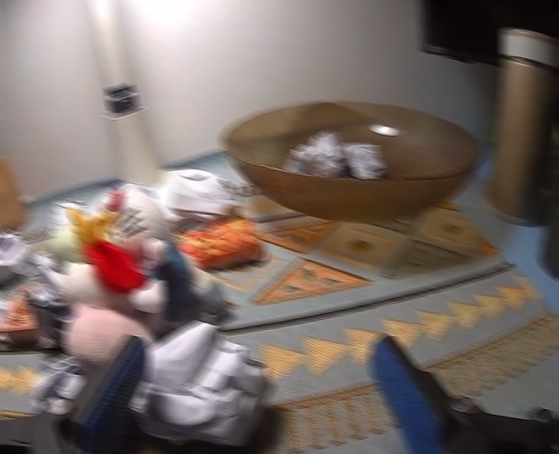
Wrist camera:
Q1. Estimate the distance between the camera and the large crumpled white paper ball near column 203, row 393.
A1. Around 11.6 cm.

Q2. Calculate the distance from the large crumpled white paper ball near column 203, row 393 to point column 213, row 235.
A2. Estimated: 15.5 cm.

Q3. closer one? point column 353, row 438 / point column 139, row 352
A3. Closer: point column 139, row 352

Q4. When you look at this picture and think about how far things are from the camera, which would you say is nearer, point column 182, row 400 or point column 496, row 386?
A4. Point column 182, row 400 is in front.

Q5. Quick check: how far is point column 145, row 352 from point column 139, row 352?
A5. They're about 0.7 cm apart.

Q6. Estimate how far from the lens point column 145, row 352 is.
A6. Around 10.2 cm.

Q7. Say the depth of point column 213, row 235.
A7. About 25.5 cm from the camera.

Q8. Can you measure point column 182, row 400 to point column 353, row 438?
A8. I'd say 8.8 cm.

